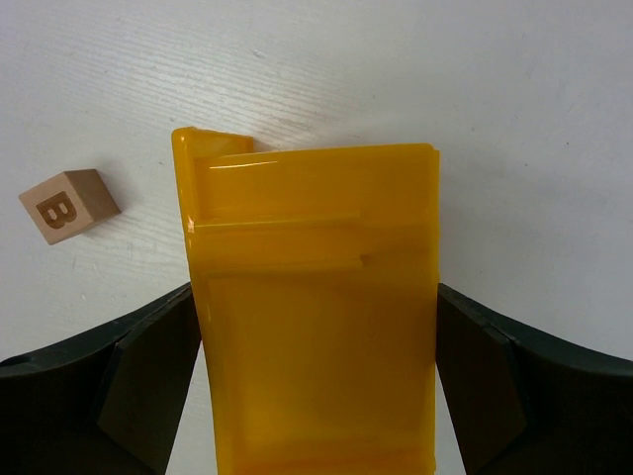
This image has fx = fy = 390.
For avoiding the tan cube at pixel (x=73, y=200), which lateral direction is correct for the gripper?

right

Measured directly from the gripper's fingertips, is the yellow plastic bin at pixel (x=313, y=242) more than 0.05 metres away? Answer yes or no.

no

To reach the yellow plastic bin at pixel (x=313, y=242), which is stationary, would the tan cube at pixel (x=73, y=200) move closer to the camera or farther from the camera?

closer

